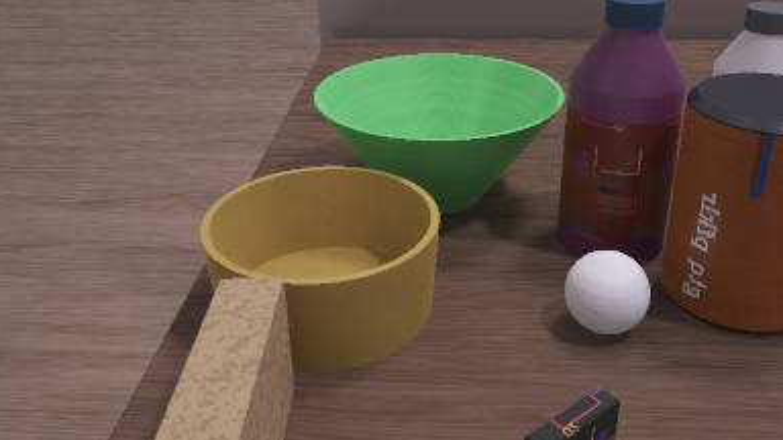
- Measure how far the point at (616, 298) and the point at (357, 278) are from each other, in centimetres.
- Roughly 12 cm
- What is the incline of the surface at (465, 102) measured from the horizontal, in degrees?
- Roughly 55 degrees
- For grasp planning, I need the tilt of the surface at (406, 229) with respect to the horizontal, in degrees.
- Roughly 85 degrees
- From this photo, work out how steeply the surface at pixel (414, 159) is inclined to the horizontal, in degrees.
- Roughly 56 degrees
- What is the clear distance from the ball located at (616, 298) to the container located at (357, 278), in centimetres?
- Roughly 6 cm
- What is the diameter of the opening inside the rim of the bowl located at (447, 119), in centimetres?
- Roughly 15 cm
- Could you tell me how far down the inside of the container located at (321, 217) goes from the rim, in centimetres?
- Roughly 5 cm
